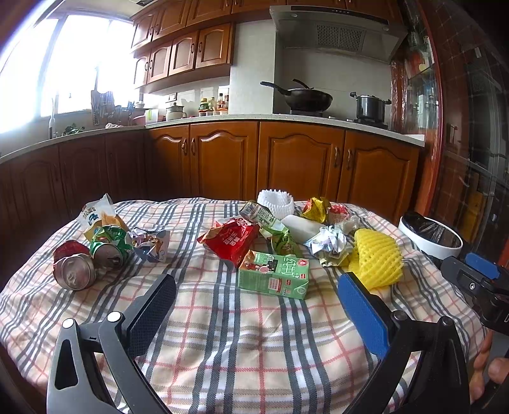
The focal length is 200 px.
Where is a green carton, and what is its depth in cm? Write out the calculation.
Location: (274, 274)
Edges: (238, 267), (309, 279)
Span in pixels = sqrt((309 - 238)^2 + (279 - 267)^2) = 72 px
Actual span ≈ 8.4 cm
Distance = focal length * actual span / span in pixels = 200 * 8.4 / 72 = 23.3 cm
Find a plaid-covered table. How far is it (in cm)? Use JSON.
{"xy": [248, 344], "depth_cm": 16.3}
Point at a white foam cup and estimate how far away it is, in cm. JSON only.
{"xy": [275, 202], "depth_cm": 43.2}
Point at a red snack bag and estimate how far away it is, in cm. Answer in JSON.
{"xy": [231, 237], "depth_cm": 30.1}
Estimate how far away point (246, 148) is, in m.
1.045
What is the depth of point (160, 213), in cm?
44.7
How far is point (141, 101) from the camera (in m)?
1.654
